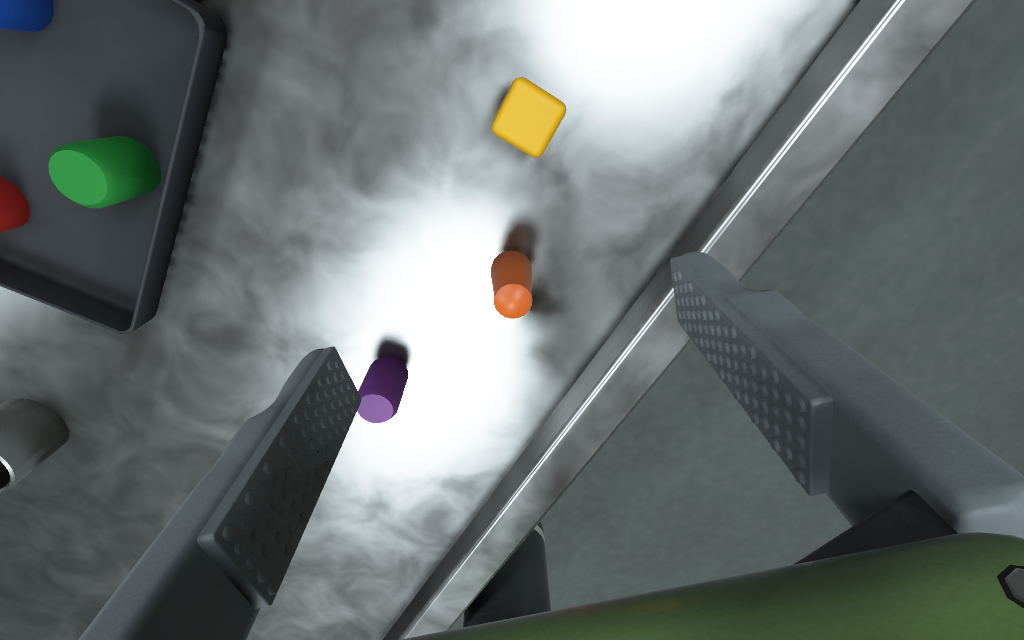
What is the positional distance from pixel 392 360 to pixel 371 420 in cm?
5.0

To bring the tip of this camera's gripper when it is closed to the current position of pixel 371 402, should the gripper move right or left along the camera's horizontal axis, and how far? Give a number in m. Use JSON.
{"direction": "left", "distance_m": 0.098}

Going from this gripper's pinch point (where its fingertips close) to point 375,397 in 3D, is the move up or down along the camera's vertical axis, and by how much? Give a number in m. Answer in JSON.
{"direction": "down", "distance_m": 0.051}

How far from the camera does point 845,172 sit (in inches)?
47.08

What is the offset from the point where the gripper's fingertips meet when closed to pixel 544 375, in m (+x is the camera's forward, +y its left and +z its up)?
(0.236, -0.029, -0.041)

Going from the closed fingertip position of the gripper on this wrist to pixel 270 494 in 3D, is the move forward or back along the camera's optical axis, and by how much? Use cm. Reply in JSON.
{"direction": "back", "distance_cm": 4.4}

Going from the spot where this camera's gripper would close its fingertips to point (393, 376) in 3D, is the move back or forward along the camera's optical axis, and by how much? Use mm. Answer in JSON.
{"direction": "forward", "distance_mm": 206}

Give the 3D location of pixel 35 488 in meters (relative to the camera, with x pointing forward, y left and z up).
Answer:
(0.426, 0.434, -0.153)

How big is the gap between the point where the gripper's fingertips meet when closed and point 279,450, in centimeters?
6.9

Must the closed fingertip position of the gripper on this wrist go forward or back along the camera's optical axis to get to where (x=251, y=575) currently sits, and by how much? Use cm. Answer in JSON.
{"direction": "back", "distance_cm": 5.5}

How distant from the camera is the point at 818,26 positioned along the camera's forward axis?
27.5 centimetres

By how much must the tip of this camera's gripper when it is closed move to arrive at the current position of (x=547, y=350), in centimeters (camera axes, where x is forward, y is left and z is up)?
(22.5, -3.0, -2.0)

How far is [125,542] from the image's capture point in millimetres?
460

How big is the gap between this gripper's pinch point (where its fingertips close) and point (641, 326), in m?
0.20

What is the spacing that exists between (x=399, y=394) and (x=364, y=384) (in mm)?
26

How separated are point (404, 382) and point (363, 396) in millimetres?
39

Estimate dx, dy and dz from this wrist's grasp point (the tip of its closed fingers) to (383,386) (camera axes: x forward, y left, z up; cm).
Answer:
(19.1, 9.1, -4.3)

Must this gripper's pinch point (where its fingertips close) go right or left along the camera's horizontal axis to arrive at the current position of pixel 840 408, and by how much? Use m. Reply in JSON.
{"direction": "right", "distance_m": 0.053}

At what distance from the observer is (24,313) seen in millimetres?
348

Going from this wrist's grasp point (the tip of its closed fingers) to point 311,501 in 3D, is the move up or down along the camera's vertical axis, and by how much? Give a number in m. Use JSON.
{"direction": "down", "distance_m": 0.040}
